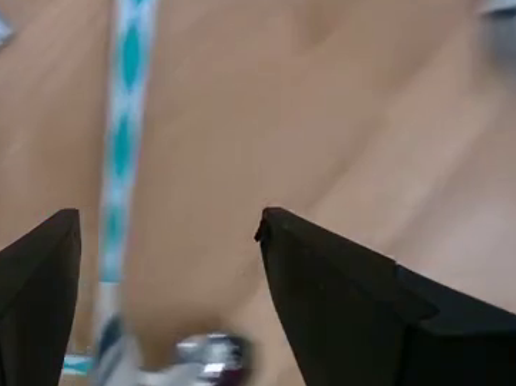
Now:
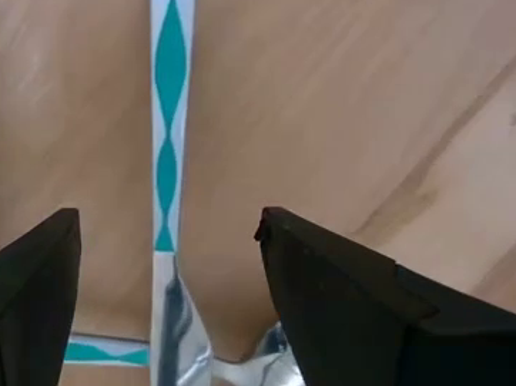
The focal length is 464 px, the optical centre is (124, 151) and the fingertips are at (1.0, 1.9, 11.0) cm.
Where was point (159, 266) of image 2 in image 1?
[106, 294]
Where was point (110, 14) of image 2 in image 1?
[78, 113]
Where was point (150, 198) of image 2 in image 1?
[101, 243]
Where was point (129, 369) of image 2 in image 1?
[75, 377]
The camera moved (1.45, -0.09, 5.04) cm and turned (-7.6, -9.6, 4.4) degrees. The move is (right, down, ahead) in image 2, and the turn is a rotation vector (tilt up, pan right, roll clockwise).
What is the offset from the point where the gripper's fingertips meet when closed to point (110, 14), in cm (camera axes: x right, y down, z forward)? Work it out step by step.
In image 1: (78, 113)
Lens distortion: small
With the camera's turn undone = (78, 113) rotated by (7.6, 9.6, -4.4) degrees = (151, 51)
Shift in x = 151 - 110 = 41 px
Pixels from centre = 151 - 124 = 27 px
Depth = (focal length × move right - pixels from centre × move ahead) / shift = (464 × 1.45 - 27 × 5.04) / 41 = (672.8 - 136.08) / 41 = 536.72 / 41 = 13.1 cm
Right of the camera = (x - centre x) × depth / focal length = (110 - 124) × 13.1 / 464 = -0.4 cm
Down from the camera = (y - centre y) × depth / focal length = (14 - 151) × 13.1 / 464 = -3.9 cm
Offset = (right, down, depth) - fingertips = (-0.4, -3.9, 13.1) - (1.0, 1.9, 11.0) = (-1.4, -5.8, 2.1) cm
Between the fingers? no
